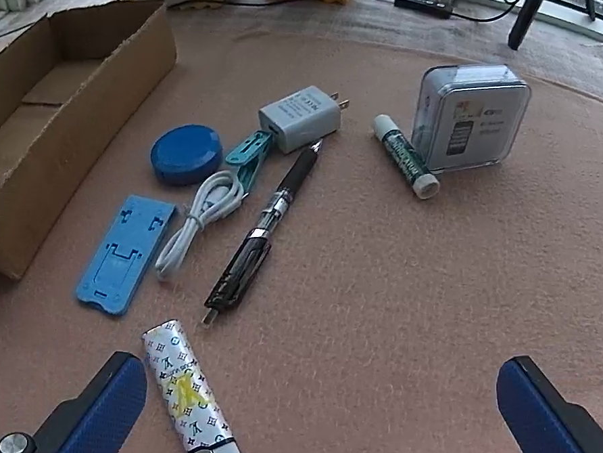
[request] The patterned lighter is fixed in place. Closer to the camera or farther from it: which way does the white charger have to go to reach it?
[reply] closer
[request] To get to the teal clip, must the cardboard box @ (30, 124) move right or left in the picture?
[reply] right
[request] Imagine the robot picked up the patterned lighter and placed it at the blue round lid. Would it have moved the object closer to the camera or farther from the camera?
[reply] farther
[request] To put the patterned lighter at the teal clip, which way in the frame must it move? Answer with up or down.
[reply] up
